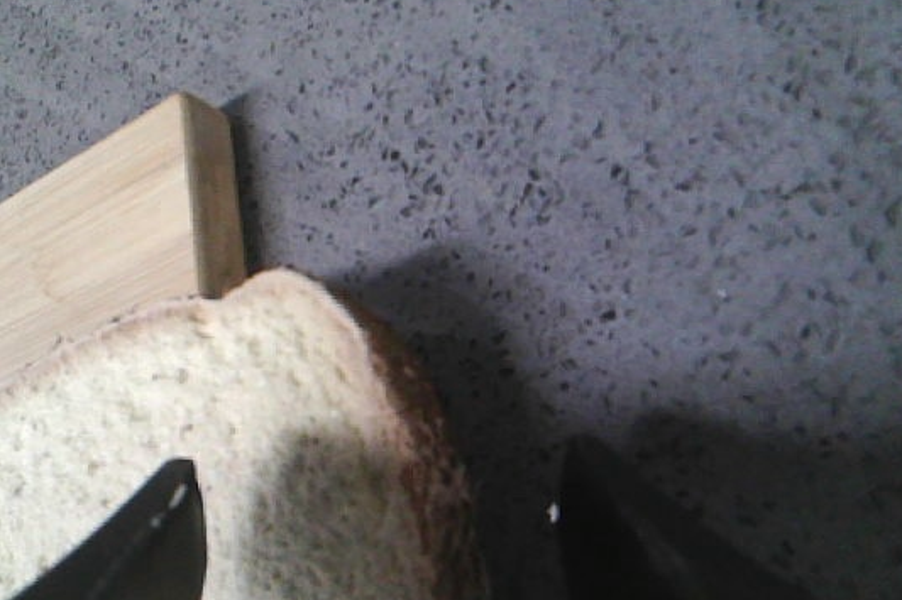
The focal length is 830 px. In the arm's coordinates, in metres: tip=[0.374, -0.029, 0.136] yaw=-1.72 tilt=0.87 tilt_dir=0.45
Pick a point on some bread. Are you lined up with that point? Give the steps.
Bread: pixel (346, 599)
Going straight down, the gripper lands at: (409, 512)
Error right in the image ≈ -0.011 m
Error up in the image ≈ -0.012 m
Image right, in the arm's axes = (cos(yaw), sin(yaw)) = (cos(-1.72), sin(-1.72)) = (-0.149, -0.989)
Image up, in the arm's axes = (-sin(yaw), cos(yaw)) = (0.989, -0.149)
Move = error right * image right + error up * image up = -0.011 * (-0.149, -0.989) + (-0.012) * (0.989, -0.149) = (-0.010, 0.013) m
Target = tip + move = (0.374, -0.029) + (-0.010, 0.013) = (0.364, -0.016) m
Distance to move = sqrt((-0.010)^2 + 0.013^2) = 0.016 m
Lined up (within 0.02 m)? 0.016 < 0.02, so yes
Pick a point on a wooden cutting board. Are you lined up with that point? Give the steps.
Wooden cutting board: pixel (131, 225)
Going straight down, the gripper lands at: (409, 512)
Error right in the image ≈ -0.086 m
Error up in the image ≈ 0.071 m
Image right, in the arm's axes = (cos(yaw), sin(yaw)) = (cos(-1.72), sin(-1.72)) = (-0.149, -0.989)
Image up, in the arm's axes = (-sin(yaw), cos(yaw)) = (0.989, -0.149)
Move = error right * image right + error up * image up = -0.086 * (-0.149, -0.989) + 0.071 * (0.989, -0.149) = (0.083, 0.074) m
Target = tip + move = (0.374, -0.029) + (0.083, 0.074) = (0.457, 0.045) m
Distance to move = sqrt(0.083^2 + 0.074^2) = 0.111 m
Lined up (within 0.02 m)? 0.111 >= 0.02, so no
